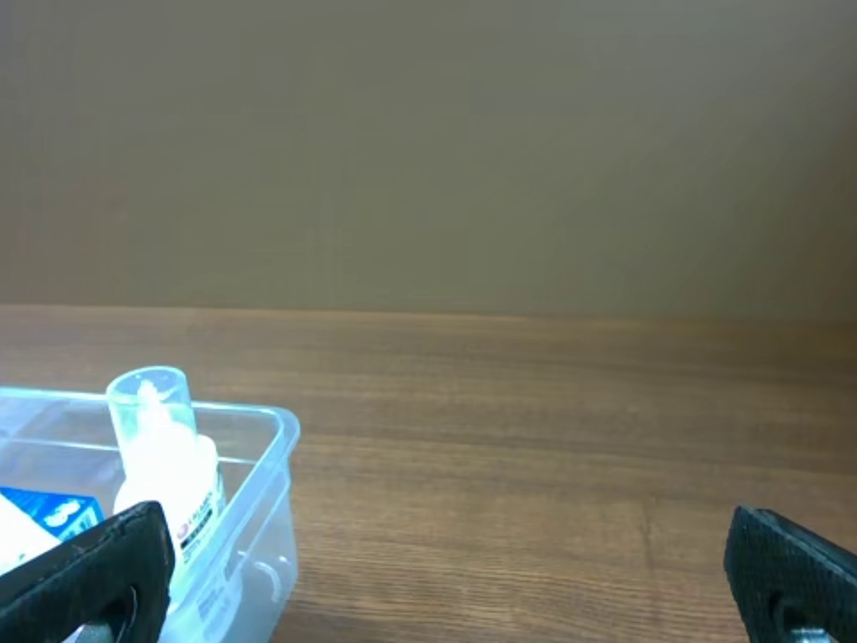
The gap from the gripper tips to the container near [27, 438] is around 0.351 meters.
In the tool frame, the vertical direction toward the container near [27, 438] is down.
